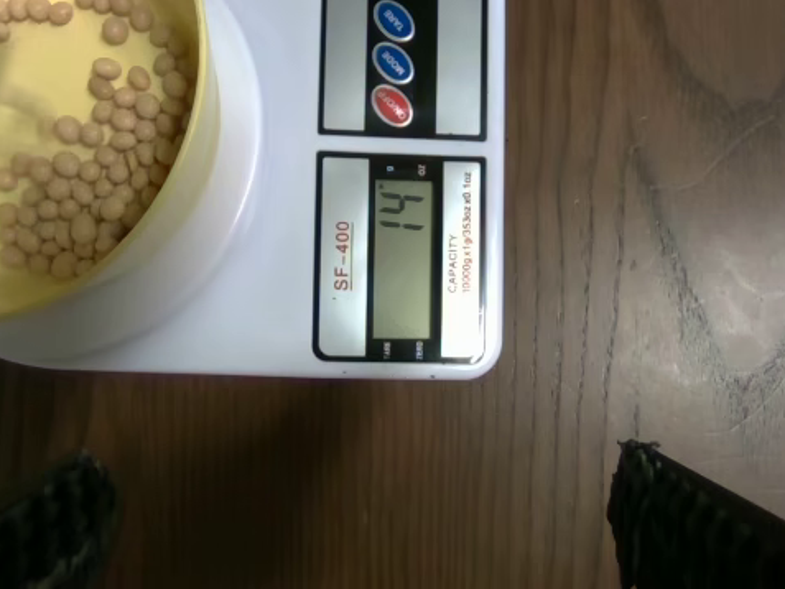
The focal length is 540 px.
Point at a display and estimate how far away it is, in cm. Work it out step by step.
Pixel: (402, 301)
Edges: (401, 338), (404, 182)
Size in pixels = √((404 - 401)² + (338 - 182)²) = 156 px
Actual size ≈ 5.1 cm
Depth = focal length × actual size / size in pixels = 540 × 5.1 / 156 = 17.7 cm
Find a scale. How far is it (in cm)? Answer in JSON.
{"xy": [325, 273], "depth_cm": 17.4}
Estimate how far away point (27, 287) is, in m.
0.147
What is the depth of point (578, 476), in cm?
18.4
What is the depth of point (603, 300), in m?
0.187
